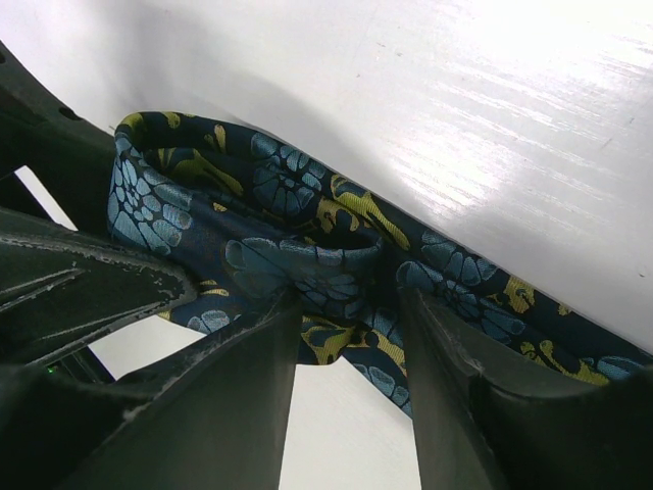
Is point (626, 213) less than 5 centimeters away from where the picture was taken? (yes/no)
No
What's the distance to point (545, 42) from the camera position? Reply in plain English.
Point (545, 42) is at a depth of 10.8 centimeters.
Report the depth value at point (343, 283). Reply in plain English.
Point (343, 283) appears at a camera distance of 13.9 centimeters.
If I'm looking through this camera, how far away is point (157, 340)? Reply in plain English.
Measured from the camera, point (157, 340) is 29.5 centimeters away.
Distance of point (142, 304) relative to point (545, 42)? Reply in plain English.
Point (545, 42) and point (142, 304) are 14.8 centimeters apart.
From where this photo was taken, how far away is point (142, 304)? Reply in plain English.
From the viewpoint of this photo, point (142, 304) is 15.6 centimeters away.
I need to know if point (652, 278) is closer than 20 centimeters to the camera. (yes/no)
Yes
